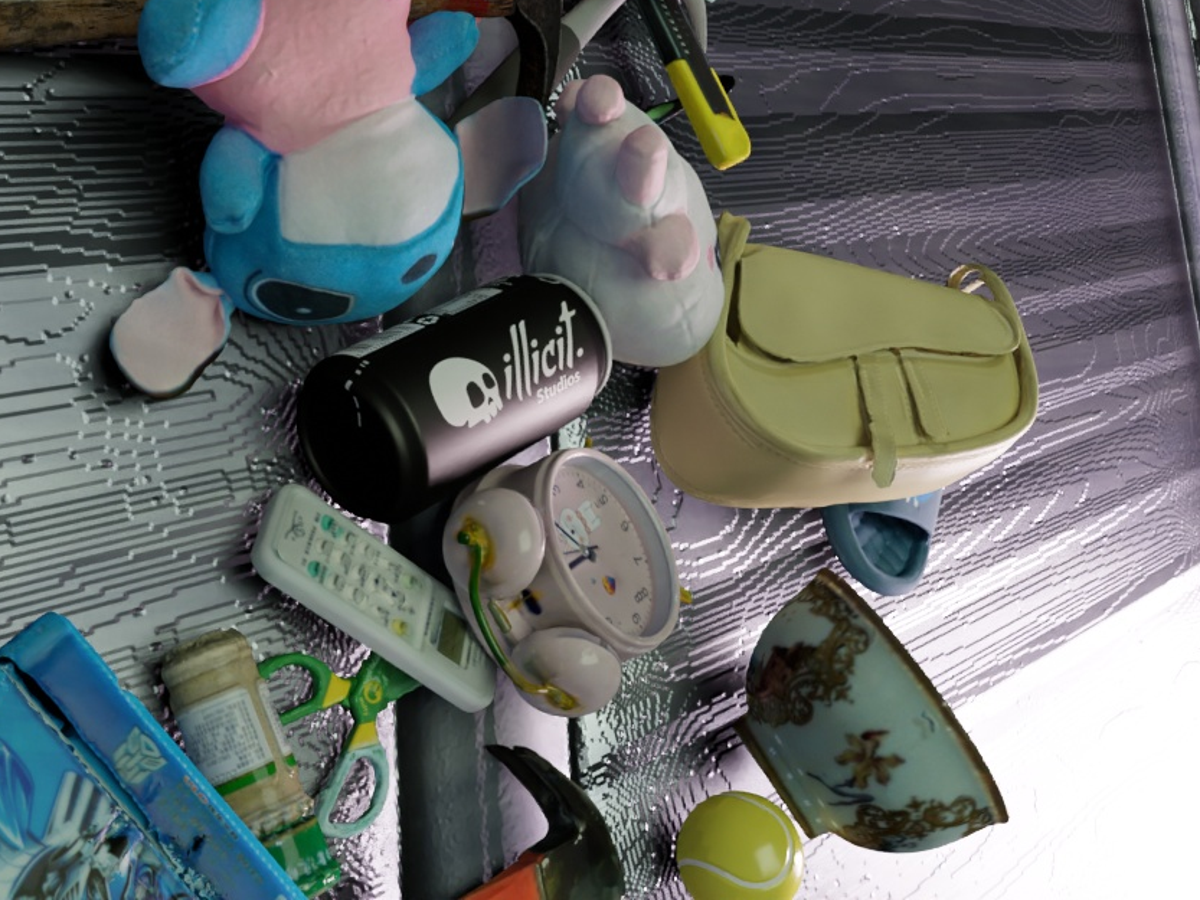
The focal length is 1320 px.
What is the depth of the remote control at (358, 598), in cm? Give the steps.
Edge pixels: (259, 519), (494, 681)
Physical span across the view: about 12.8 cm
Span in pixels = sqrt((494 - 259)^2 + (681 - 519)^2) = 285 px
Depth = focal length * physical span / span in pixels = 1320 * 12.8 / 285 = 59.3 cm
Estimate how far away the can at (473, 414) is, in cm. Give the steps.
Edge pixels: (306, 466), (602, 319)
Physical span across the view: about 15.5 cm
Span in pixels = sqrt((602 - 306)^2 + (466 - 319)^2) = 330 px
Depth = focal length * physical span / span in pixels = 1320 * 15.5 / 330 = 62.0 cm
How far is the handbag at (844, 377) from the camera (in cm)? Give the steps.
Edge pixels: (652, 389), (1038, 389)
Physical span across the view: about 22.4 cm
Span in pixels = 1038 - 652 = 386 px
Depth = focal length * physical span / span in pixels = 1320 * 22.4 / 386 = 76.6 cm
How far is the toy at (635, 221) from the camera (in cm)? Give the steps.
Edge pixels: (614, 80), (614, 359)
Physical span across the view: about 14.1 cm
Span in pixels = 359 - 80 = 279 px
Depth = focal length * physical span / span in pixels = 1320 * 14.1 / 279 = 66.7 cm
